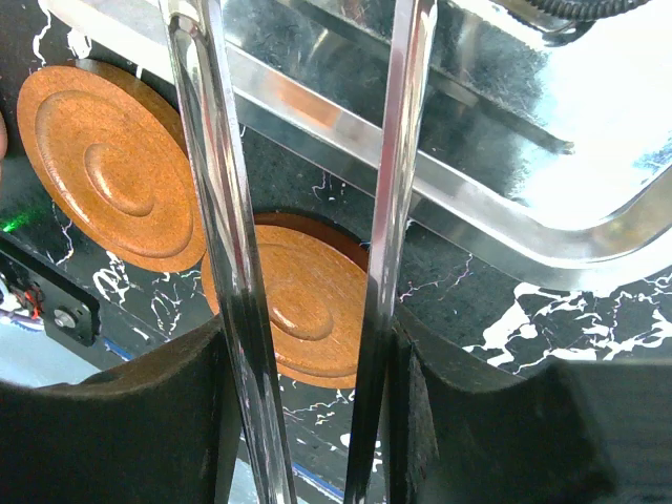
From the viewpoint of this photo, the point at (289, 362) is 9.4 in away.
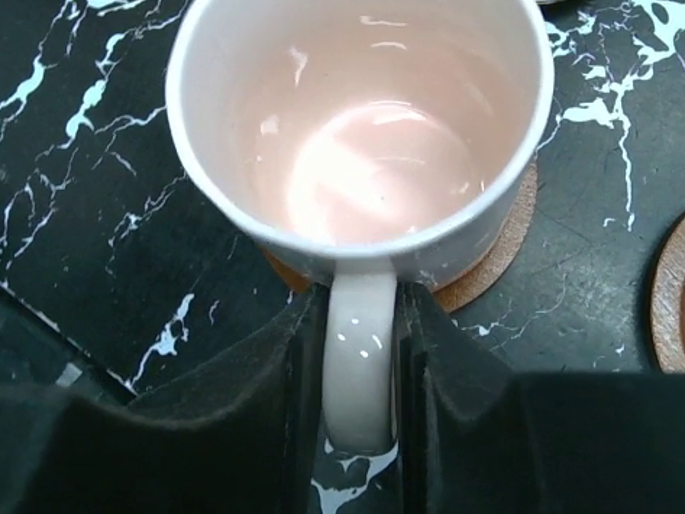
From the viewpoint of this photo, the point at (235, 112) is 6.1 in away.
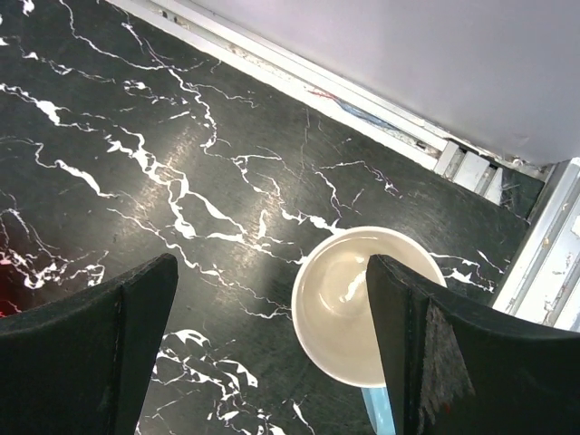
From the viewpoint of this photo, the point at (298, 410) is 11.1 in away.
